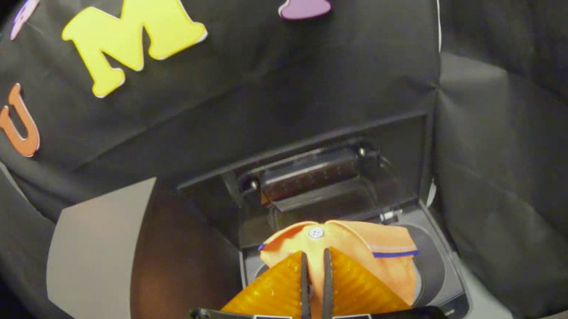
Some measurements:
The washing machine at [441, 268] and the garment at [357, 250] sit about 25.7 centimeters from each other.
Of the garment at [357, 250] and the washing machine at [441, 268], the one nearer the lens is the garment.
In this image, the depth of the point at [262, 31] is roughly 47.0 centimeters.
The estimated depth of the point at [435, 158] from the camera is 69.4 centimeters.
